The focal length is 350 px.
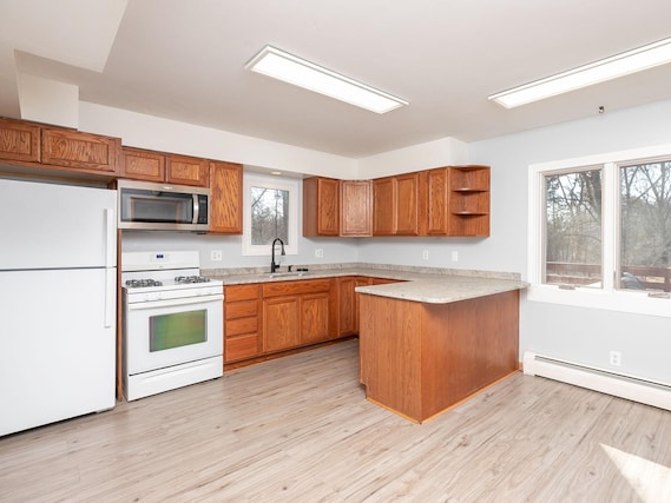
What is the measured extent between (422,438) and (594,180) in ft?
9.30

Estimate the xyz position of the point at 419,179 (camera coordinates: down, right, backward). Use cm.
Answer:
(-86, 100, -421)

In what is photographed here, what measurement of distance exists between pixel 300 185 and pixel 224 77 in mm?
2367

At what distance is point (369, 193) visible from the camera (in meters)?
4.87

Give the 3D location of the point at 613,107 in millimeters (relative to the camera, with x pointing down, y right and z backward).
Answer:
(-1244, 2409, -3004)

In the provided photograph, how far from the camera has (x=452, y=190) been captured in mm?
3931

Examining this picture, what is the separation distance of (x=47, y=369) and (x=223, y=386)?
130 cm

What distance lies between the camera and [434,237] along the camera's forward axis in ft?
14.5

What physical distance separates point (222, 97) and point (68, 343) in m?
2.20

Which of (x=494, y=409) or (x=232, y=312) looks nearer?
(x=494, y=409)

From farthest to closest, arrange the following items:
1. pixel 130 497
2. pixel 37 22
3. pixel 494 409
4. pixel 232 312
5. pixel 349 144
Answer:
pixel 349 144, pixel 232 312, pixel 494 409, pixel 130 497, pixel 37 22

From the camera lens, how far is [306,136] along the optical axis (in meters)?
4.04

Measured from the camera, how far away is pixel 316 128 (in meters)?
3.78

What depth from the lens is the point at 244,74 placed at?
8.37 feet

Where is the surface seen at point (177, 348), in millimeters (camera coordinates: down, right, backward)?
(859, -1401, -3181)

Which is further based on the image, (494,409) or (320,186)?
(320,186)

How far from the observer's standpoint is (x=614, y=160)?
10.1 feet

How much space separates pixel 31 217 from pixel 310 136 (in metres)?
2.62

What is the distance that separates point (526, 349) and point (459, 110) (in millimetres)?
2516

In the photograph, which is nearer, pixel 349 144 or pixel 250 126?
pixel 250 126

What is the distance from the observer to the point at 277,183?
185 inches

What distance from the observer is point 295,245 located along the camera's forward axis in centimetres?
487

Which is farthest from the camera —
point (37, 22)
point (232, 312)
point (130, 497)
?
point (232, 312)
